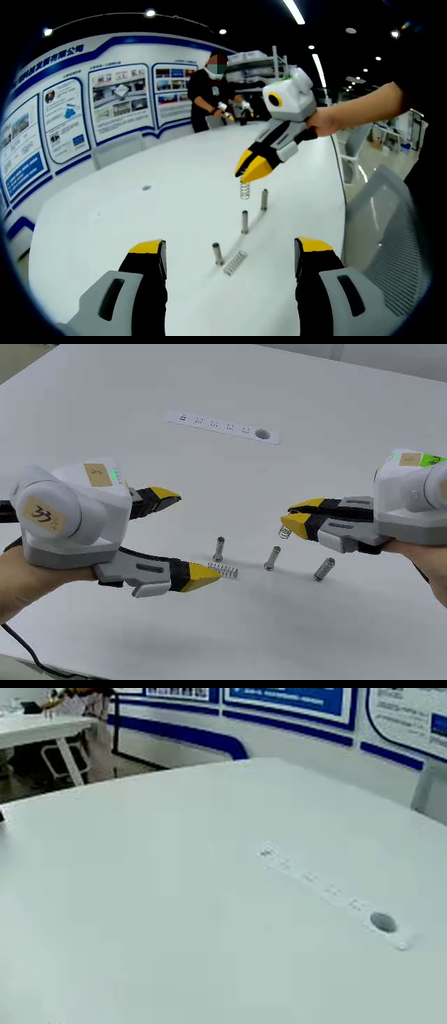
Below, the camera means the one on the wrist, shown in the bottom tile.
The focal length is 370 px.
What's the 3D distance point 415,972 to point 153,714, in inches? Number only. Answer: 146.5
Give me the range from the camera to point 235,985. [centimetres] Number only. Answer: 32.5
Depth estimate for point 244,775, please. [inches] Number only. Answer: 38.7
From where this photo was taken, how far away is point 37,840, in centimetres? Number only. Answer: 54.7
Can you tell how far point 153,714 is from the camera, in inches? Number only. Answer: 141.7
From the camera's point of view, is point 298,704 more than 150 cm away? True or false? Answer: true
